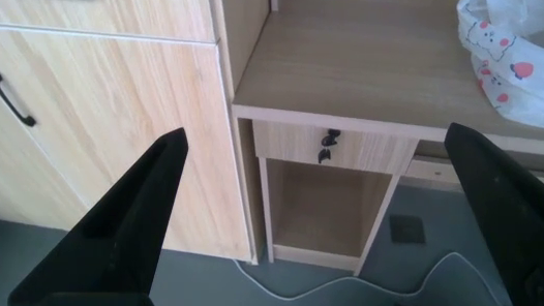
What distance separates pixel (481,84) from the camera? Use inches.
Close to 23.1 inches.
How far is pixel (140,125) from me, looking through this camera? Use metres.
I'd say 0.643 metres.
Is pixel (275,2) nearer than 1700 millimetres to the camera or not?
Yes
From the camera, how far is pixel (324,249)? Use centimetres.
It's 100.4 centimetres away.
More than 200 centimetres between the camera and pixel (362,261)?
No
